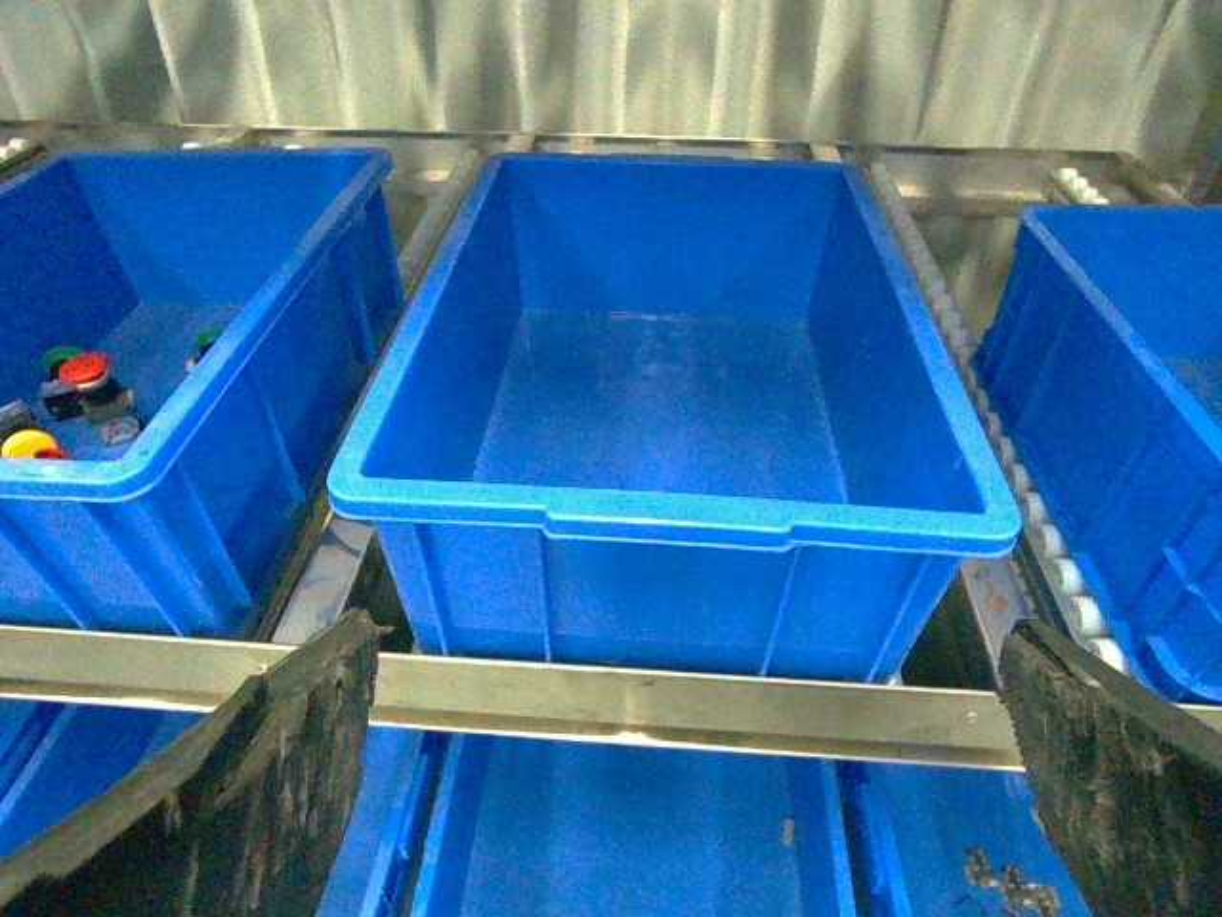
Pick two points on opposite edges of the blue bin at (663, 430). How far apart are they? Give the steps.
Physical span ≈ 34.9 cm
Opposite edges: (367, 398), (977, 428)
Span in pixels = √((977 − 367)² + (428 − 398)²) = 611 px
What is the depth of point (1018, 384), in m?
0.638
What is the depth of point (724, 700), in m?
0.431
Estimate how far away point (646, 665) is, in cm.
47.2
